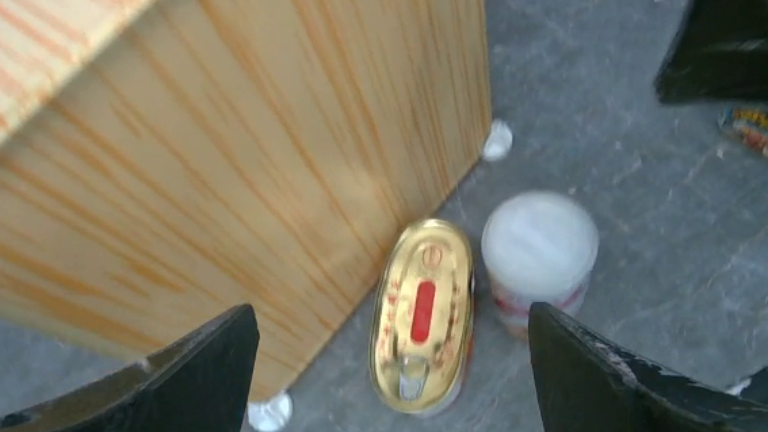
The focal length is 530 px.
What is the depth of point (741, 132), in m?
0.423
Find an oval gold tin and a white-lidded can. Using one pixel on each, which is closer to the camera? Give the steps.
Oval gold tin: pixel (423, 309), depth ≈ 39.4 cm
White-lidded can: pixel (541, 239), depth ≈ 30.7 cm
Comparison: 30.7 < 39.4
Closer: white-lidded can
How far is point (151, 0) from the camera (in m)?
0.182
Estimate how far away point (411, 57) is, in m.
0.317
